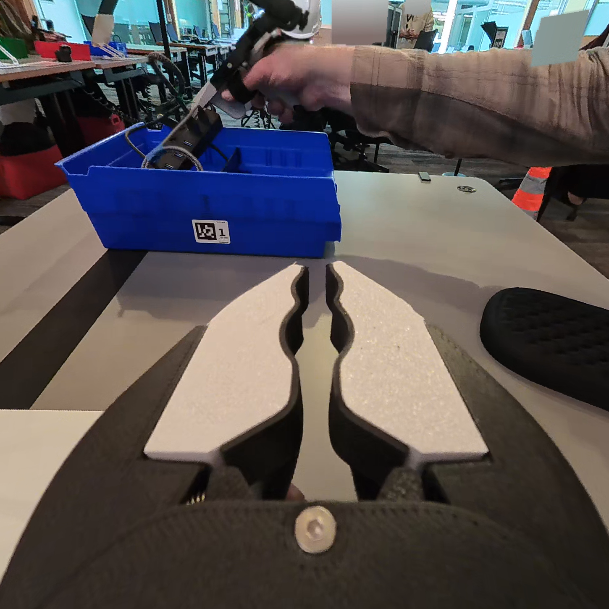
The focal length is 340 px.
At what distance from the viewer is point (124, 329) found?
1.023ft

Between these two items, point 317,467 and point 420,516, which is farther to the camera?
point 317,467

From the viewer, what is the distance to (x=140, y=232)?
39.6cm

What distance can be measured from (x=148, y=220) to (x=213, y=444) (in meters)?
0.38

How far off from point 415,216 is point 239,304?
19.28 inches

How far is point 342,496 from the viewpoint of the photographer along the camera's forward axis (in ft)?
0.68

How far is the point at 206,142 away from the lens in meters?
0.48

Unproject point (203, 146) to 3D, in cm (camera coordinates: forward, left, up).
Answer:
(48.0, 14.4, 22.7)

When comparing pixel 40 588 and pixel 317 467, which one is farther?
pixel 317 467

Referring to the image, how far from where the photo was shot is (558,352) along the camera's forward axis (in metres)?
0.28

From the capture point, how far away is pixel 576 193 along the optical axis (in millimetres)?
2223

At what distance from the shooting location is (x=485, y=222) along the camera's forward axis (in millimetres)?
521

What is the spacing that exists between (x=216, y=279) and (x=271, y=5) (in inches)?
13.03

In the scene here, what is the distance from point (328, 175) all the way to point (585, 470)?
1.527 feet

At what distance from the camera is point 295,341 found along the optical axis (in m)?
0.10

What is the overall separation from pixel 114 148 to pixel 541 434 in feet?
1.72

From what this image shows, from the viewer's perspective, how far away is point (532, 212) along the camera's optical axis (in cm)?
127.1

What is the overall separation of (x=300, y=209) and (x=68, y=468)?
0.34 m

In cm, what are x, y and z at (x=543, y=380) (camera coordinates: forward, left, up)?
(27.4, -19.7, -6.1)

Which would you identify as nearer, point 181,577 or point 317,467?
point 181,577

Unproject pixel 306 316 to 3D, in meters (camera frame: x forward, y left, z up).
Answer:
(0.335, -0.002, -0.010)
